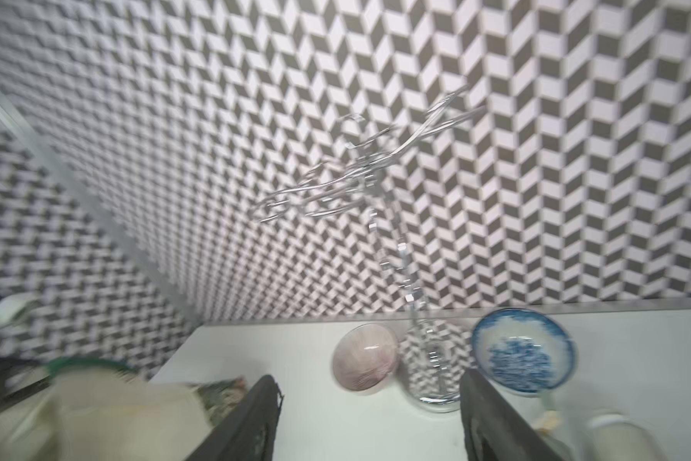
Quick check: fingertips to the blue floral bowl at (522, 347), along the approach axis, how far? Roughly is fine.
22 centimeters
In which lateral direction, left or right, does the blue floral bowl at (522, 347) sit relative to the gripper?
Right
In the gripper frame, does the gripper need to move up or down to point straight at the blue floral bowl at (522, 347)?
Down
